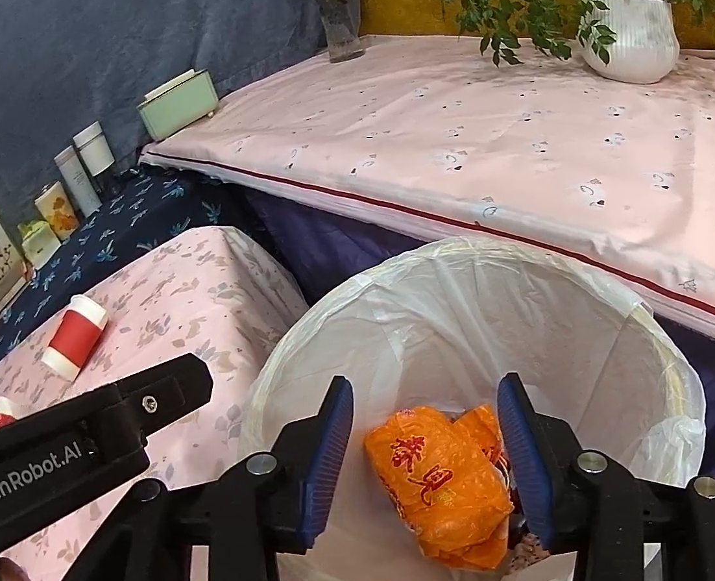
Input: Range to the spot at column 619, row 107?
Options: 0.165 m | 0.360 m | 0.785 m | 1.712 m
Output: 0.360 m
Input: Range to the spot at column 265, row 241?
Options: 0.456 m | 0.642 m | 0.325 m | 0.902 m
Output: 0.902 m
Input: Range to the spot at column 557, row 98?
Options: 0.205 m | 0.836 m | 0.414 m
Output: 0.414 m
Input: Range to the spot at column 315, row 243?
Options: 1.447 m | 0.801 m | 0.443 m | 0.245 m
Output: 0.801 m
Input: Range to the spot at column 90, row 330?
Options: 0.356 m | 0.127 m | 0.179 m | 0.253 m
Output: 0.356 m
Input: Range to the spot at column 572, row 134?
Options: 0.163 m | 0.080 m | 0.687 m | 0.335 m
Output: 0.335 m
